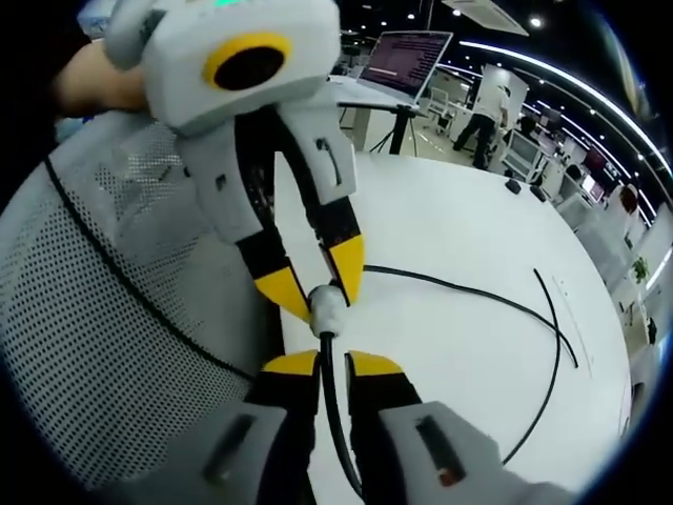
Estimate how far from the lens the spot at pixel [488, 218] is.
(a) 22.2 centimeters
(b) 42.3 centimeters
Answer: b
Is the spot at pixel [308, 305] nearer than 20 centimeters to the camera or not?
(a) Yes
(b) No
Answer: a
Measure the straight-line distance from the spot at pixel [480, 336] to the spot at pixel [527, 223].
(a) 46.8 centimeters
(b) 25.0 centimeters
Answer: a
